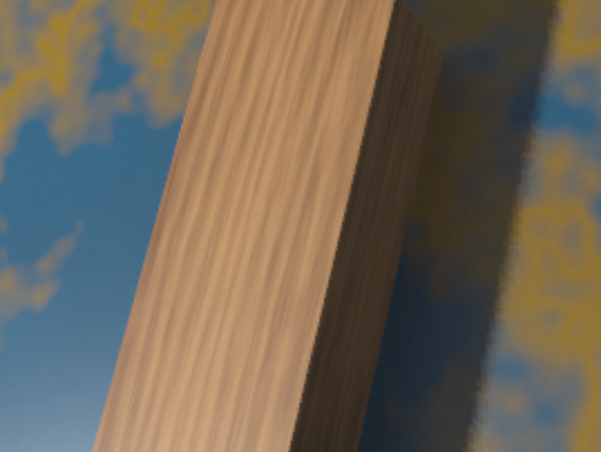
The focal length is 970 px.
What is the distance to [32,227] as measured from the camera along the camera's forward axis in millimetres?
192

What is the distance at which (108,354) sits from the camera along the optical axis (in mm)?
178

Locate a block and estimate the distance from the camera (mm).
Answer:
[258, 309], 139 mm

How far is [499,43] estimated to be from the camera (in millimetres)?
157

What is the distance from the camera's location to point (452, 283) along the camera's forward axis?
152 millimetres

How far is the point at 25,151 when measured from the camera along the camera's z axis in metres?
0.20

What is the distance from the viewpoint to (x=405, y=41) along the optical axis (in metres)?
0.15

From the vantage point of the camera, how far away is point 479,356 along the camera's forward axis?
5.81 inches
